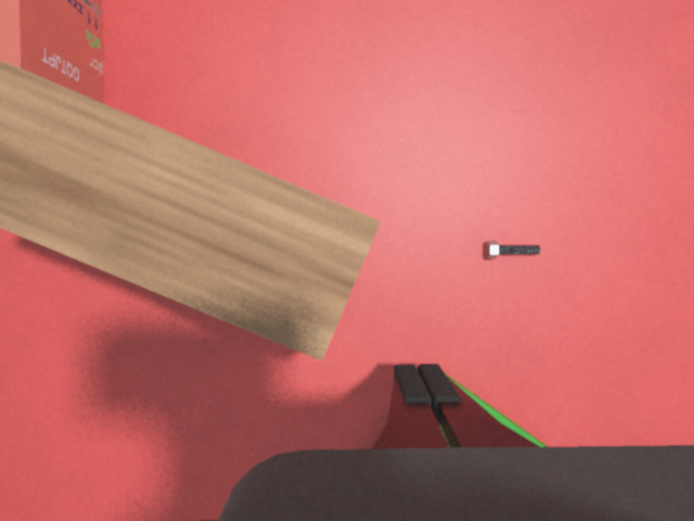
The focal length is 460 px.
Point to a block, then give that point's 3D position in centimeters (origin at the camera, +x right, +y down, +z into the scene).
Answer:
[175,215], at (-4.5, -1.2, 12.2)

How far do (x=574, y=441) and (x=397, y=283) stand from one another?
9.5cm

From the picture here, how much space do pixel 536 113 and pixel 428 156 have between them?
0.045m

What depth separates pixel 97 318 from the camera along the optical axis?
0.182 m

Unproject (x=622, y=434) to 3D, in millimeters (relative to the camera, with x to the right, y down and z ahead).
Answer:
(110, 70, 186)

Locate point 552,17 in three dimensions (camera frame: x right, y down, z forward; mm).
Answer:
(78, -93, 178)

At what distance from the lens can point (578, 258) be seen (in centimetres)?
18.2

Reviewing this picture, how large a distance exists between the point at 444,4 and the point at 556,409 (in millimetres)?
164

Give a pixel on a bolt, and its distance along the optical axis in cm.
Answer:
(509, 250), 17.7 cm

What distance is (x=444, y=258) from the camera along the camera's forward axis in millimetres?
182

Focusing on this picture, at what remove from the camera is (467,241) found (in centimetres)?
18.2

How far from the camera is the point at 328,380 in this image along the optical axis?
184 millimetres

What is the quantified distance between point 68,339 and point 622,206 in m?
0.223

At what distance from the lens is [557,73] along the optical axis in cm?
17.9

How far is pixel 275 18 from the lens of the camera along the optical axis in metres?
0.177

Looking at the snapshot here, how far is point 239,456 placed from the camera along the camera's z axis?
0.185m
